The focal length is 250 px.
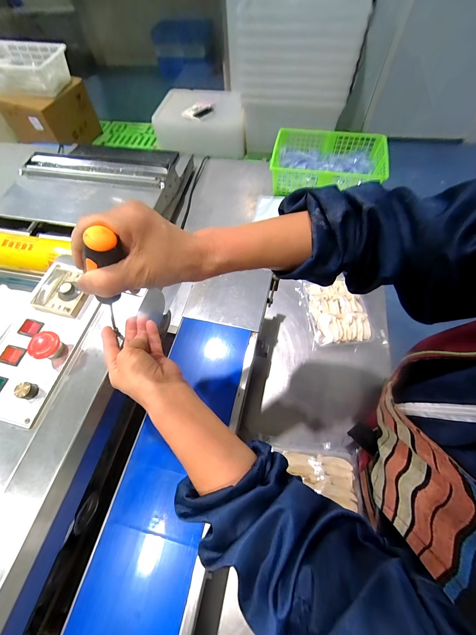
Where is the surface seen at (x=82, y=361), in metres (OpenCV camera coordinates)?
(-0.215, 0.061, 0.351)

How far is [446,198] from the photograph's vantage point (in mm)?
241

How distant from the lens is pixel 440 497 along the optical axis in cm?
19.4

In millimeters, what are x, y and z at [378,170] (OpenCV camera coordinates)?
(441, -459, 795)

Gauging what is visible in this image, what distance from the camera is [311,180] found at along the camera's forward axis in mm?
788

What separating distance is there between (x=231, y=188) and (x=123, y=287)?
2.588 ft

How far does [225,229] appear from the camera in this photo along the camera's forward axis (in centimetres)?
26.8

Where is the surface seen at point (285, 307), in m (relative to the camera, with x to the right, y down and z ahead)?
(0.121, -0.025, 0.652)

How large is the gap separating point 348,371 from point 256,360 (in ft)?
0.693

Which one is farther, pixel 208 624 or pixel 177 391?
pixel 208 624

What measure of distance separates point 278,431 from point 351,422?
15.4cm

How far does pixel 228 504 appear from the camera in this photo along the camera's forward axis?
232 mm

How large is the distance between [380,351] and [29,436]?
645 millimetres

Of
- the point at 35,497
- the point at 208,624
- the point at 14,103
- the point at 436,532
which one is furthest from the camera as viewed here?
the point at 14,103

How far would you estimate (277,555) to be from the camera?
0.219 m

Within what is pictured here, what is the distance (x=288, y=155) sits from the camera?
2.866 ft

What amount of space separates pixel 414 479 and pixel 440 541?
5.2 cm

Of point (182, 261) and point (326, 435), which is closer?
point (182, 261)

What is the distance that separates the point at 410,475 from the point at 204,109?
9.011ft

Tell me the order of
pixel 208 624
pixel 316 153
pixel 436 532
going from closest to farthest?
1. pixel 436 532
2. pixel 208 624
3. pixel 316 153

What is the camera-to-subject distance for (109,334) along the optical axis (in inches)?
13.72

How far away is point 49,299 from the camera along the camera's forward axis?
37.5 cm

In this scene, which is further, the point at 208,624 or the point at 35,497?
the point at 208,624
